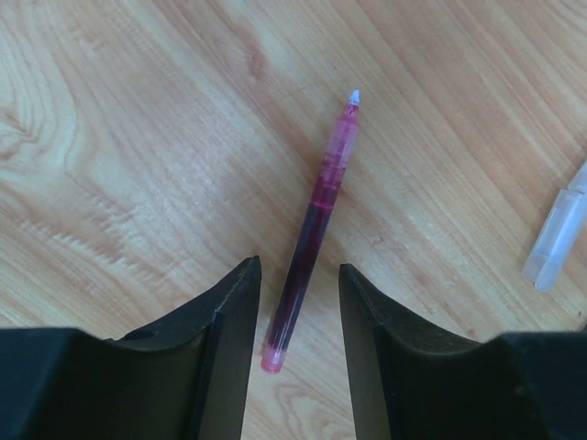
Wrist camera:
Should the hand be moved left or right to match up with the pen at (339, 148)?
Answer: Horizontally, the pen at (339, 148) is offset from the gripper to the right.
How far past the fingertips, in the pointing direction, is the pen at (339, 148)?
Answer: Along the tool axis, the pen at (339, 148) sits beyond the tool tip by 1.0 inches.
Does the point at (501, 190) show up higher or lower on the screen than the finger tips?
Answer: In the frame, the point at (501, 190) appears higher than the finger tips.
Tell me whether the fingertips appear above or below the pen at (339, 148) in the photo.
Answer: In the photo, the fingertips are below the pen at (339, 148).
